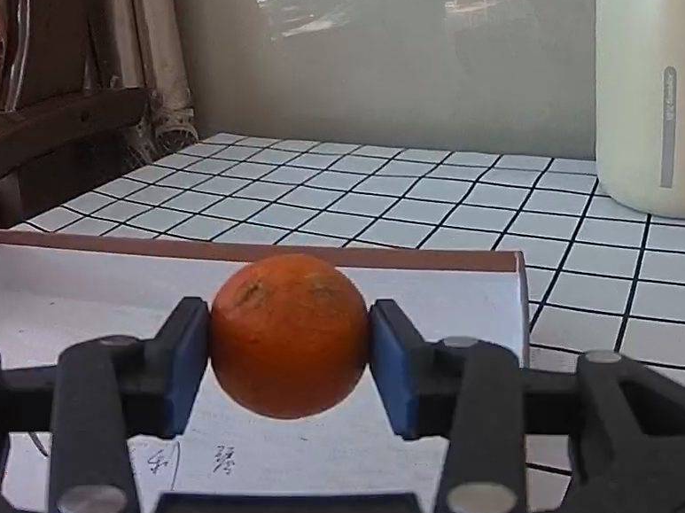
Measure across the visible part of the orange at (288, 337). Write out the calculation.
True size: about 3.4 cm
Opposite edges: (288, 253), (288, 419)
Apparent size = 419 - 253 = 166 px
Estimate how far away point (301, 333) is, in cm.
12.1
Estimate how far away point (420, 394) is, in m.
0.093
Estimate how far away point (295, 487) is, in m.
0.231
